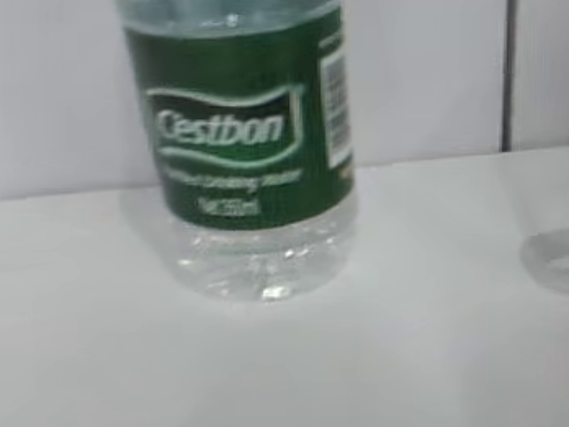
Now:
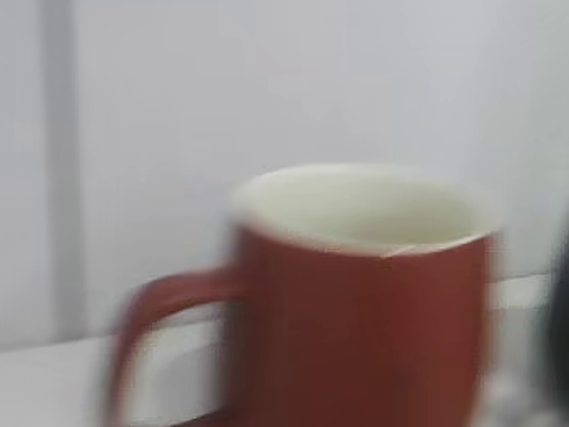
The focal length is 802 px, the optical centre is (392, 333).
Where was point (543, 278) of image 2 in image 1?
out of view
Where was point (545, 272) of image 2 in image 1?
out of view
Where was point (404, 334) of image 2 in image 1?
out of view
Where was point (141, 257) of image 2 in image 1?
out of view
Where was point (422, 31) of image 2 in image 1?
out of view
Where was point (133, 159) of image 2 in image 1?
out of view
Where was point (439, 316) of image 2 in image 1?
out of view
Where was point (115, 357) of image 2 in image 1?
out of view
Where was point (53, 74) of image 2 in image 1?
out of view
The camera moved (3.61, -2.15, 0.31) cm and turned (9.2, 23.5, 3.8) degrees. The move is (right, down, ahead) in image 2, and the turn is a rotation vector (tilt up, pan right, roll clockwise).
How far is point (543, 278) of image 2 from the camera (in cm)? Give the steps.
Same point in image 1: out of view, so can't triangulate
Depth ≈ 43.0 cm
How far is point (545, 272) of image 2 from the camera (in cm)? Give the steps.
Same point in image 1: out of view, so can't triangulate
Depth ≈ 44.2 cm
